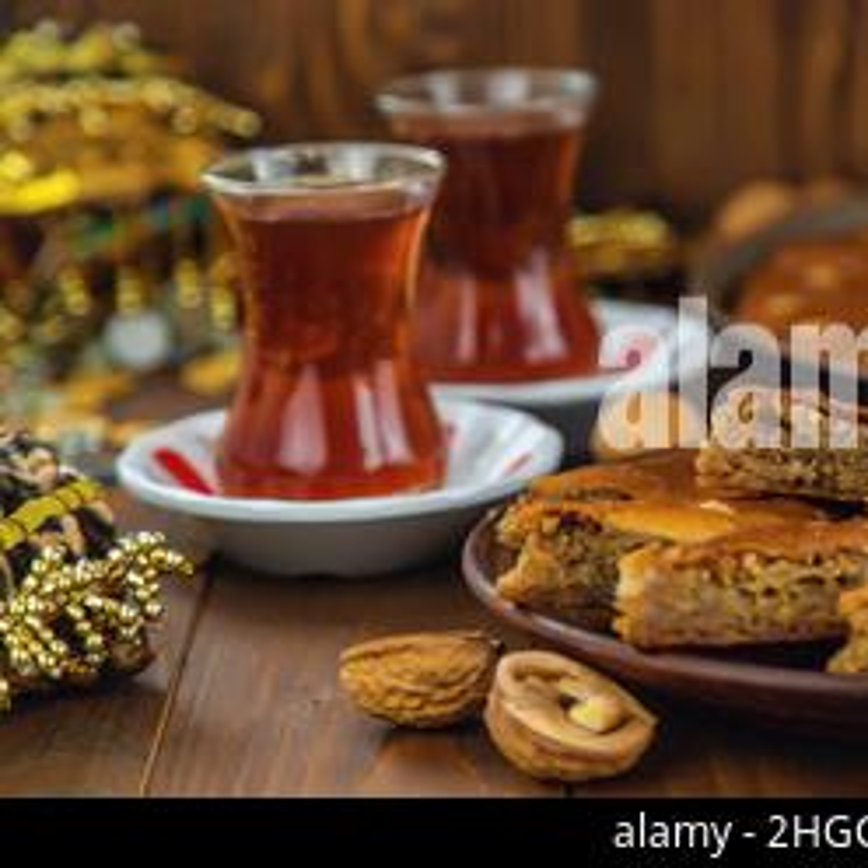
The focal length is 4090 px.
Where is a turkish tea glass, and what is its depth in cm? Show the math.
Position in the image: (327, 320)
Opposite edges: (327, 145), (330, 498)
Size in the image = √((330 − 327)² + (498 − 145)²) = 353 px
Actual size ≈ 9.2 cm
Depth = focal length × actual size / size in the image = 4090 × 9.2 / 353 = 106.6 cm
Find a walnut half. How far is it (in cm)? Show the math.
Position in the image: (565, 719)
Opposite edges: (491, 694), (645, 747)
Size in the image = √((645 − 491)² + (747 − 694)²) = 163 px
Actual size ≈ 3.6 cm
Depth = focal length × actual size / size in the image = 4090 × 3.6 / 163 = 90.3 cm
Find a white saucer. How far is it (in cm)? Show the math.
Position in the image: (351, 519)
Opposite edges: (138, 498), (558, 463)
Size in the image = √((558 − 138)² + (498 − 463)²) = 421 px
Actual size ≈ 10.9 cm
Depth = focal length × actual size / size in the image = 4090 × 10.9 / 421 = 105.9 cm
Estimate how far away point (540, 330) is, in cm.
118.3
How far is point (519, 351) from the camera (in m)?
1.18
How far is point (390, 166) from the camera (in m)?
1.08
